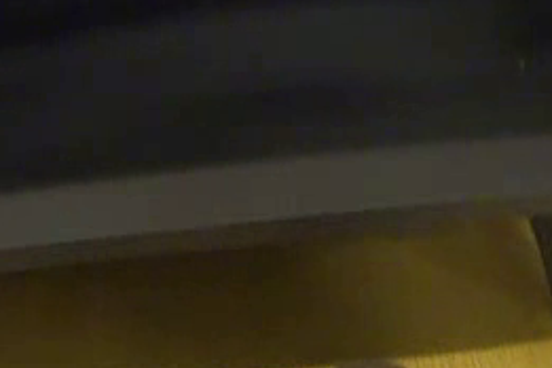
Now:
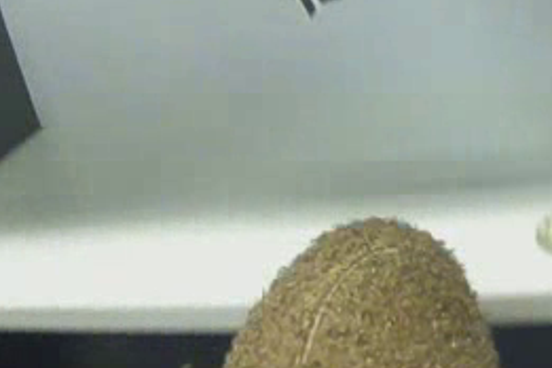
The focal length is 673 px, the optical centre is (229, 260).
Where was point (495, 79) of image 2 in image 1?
out of view
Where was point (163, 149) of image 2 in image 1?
out of view
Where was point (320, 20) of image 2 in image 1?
out of view
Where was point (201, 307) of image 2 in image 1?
out of view
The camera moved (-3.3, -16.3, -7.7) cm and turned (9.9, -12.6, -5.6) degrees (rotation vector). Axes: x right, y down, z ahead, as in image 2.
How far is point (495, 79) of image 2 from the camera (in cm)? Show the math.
In image 1: out of view, so can't triangulate
Depth by eye ≈ 46.0 cm
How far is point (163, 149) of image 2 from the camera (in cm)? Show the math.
In image 1: out of view, so can't triangulate
Depth by eye ≈ 47.7 cm
